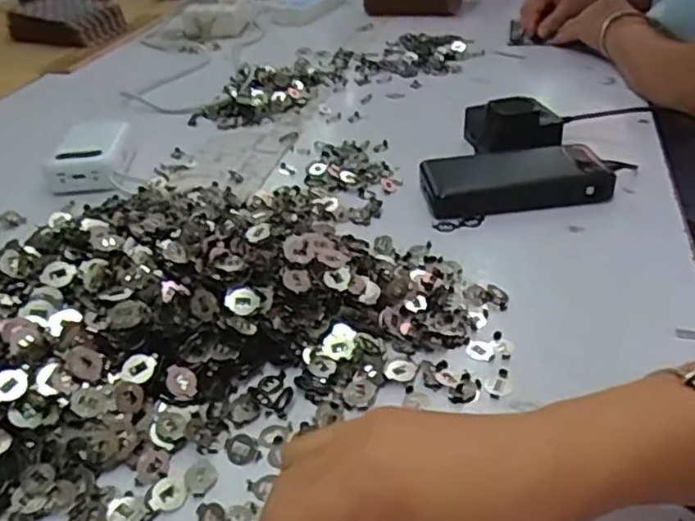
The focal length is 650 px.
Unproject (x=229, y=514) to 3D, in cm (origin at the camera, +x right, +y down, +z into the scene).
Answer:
(-6.0, 12.8, 33.0)

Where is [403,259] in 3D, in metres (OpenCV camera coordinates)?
(0.043, -0.001, 0.503)

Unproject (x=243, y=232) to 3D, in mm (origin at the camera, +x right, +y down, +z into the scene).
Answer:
(-71, -19, 448)

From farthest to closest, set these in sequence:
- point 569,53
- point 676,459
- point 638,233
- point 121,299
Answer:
point 569,53
point 638,233
point 121,299
point 676,459

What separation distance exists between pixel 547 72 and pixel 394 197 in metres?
0.403

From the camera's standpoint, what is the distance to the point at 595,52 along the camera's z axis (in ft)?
2.828

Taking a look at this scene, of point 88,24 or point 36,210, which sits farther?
point 88,24

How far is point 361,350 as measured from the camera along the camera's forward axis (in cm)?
40.9

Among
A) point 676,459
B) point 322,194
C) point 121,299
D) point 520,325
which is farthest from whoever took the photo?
point 322,194

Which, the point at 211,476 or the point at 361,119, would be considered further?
the point at 361,119

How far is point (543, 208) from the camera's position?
55.0 cm

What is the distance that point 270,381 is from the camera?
0.406m

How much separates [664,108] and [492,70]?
265 mm

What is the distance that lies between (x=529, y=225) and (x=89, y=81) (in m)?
0.643

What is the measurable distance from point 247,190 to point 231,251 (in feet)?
0.663

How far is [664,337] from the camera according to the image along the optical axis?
1.364ft

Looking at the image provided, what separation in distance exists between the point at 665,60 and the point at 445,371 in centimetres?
48.5

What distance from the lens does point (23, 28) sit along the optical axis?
1.082m

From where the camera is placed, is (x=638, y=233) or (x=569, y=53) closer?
(x=638, y=233)

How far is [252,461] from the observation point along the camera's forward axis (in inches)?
14.04

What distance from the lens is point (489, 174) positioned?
558 millimetres

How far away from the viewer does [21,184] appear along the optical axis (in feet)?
2.148

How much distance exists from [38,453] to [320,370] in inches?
6.42
